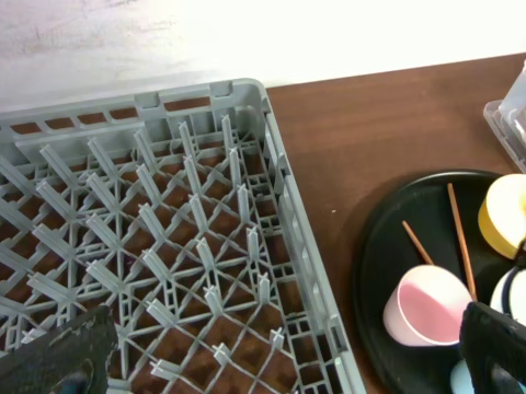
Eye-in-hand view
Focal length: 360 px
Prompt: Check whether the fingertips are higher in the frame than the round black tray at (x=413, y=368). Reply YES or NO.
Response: YES

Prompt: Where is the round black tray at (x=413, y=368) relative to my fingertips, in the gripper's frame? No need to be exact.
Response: 137mm right / 271mm down / 199mm forward

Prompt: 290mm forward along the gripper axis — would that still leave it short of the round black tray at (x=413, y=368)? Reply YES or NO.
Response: NO

